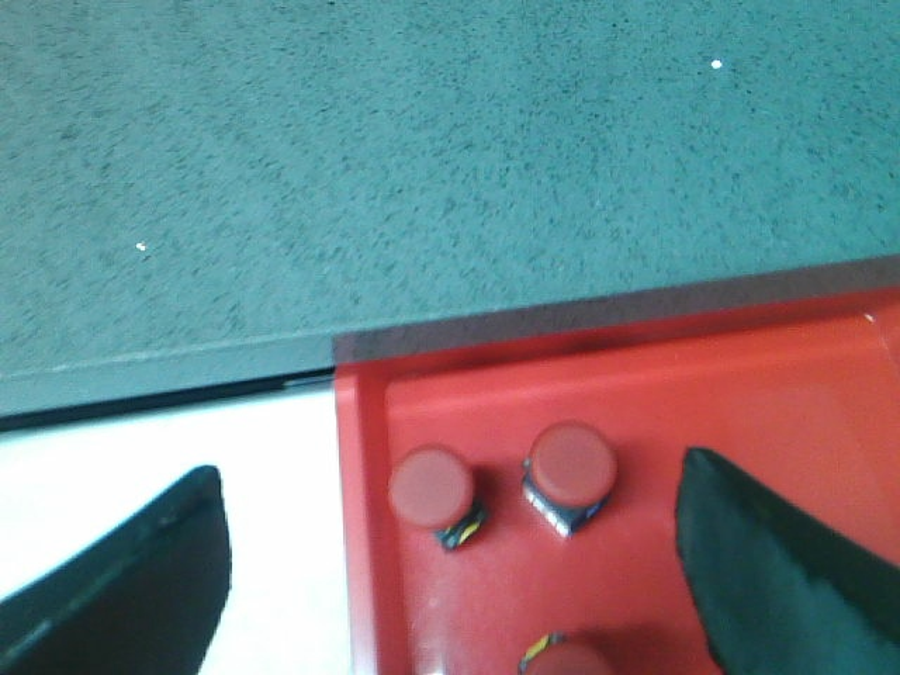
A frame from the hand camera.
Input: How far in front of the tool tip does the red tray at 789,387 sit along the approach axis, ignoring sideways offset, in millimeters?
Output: It's 250 mm.
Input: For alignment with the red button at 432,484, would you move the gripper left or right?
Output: left
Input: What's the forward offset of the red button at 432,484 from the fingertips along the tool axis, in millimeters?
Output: I'd say 159 mm.
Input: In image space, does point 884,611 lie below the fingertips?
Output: Yes.
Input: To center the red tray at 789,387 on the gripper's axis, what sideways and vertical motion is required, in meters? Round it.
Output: To line the gripper up with the red tray at 789,387 in its own frame, it should move 0.18 m to the right and 0.10 m down.
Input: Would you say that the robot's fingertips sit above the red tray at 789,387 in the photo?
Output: No.
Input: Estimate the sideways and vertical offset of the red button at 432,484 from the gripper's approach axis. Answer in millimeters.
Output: Move the gripper 10 mm to the left and 101 mm down.
